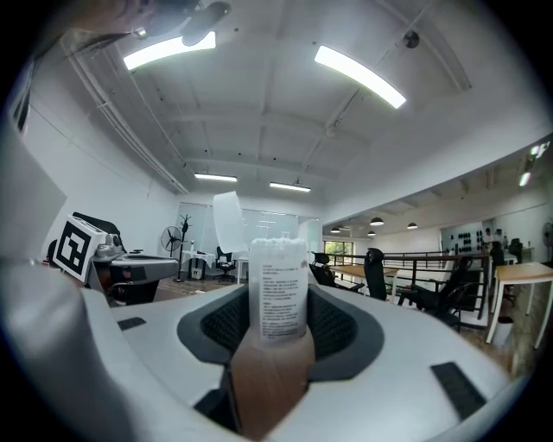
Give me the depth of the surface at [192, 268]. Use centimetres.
328.7 cm
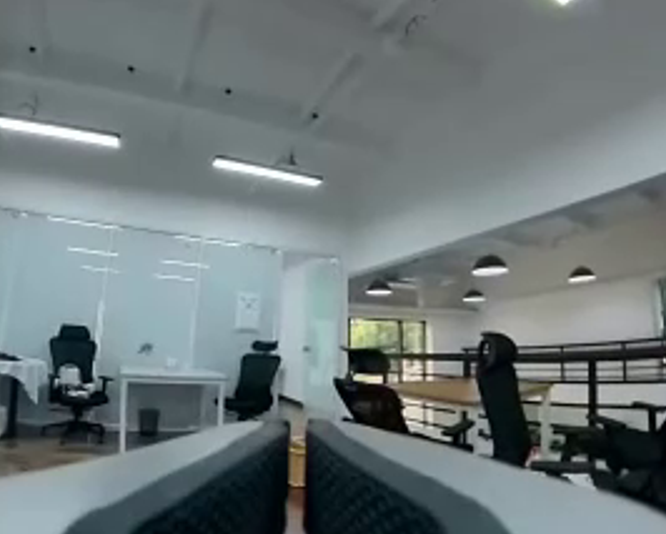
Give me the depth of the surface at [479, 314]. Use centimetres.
583.9 cm
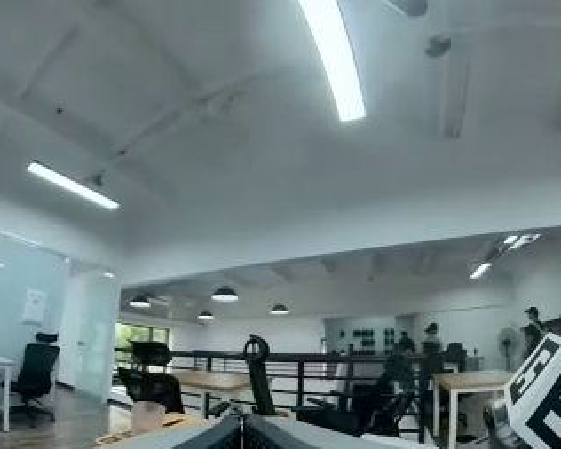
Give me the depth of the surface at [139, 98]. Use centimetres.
278.5 cm
